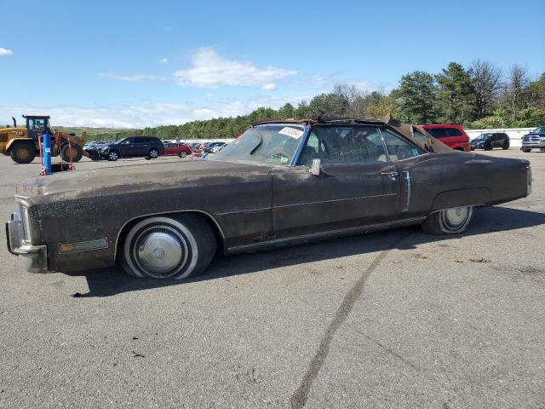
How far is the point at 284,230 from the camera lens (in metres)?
3.68

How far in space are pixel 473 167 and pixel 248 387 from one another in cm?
387

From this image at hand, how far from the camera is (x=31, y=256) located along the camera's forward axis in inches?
116

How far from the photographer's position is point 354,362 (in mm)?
2209

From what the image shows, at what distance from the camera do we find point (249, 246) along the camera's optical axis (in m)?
3.58

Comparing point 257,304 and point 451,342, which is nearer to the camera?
point 451,342

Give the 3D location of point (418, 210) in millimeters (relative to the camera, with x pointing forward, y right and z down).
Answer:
(4402, 1599, 61)

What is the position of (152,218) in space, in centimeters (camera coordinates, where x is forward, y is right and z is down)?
(326, -97, 11)

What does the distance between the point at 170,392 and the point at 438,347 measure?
4.98 feet

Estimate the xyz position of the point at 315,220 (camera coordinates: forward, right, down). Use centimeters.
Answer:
(379, 41, 15)

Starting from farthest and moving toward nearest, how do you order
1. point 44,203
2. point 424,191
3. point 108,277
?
point 424,191, point 108,277, point 44,203

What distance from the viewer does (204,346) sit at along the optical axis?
240cm

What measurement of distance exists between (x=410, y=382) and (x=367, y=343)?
15.4 inches

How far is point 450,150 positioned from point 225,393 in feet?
13.4

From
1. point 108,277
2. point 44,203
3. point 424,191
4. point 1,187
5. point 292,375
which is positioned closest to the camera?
point 292,375

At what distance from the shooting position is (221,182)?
3.46 meters

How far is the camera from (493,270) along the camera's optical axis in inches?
142

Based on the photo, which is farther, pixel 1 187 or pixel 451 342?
pixel 1 187

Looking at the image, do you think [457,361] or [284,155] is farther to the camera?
[284,155]

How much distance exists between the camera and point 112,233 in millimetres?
3119

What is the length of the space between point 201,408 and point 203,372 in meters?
0.28

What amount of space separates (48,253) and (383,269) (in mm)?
2761

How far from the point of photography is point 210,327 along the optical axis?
8.61ft
